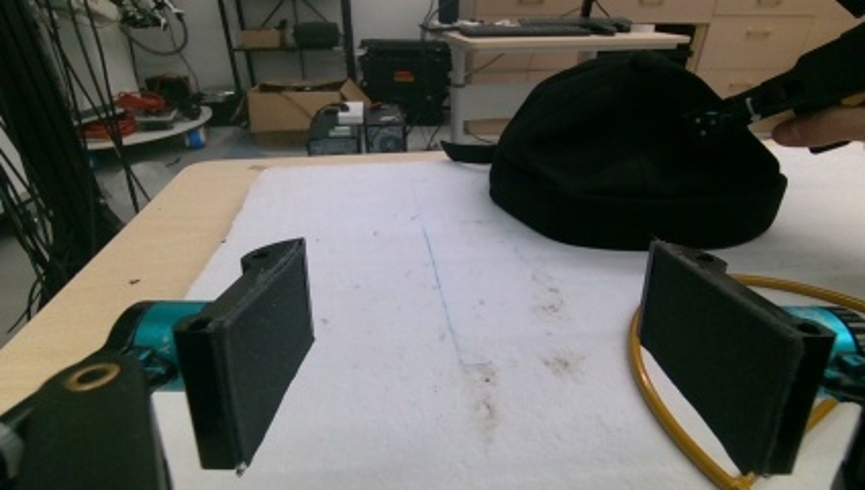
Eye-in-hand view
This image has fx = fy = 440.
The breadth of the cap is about 18 centimeters.
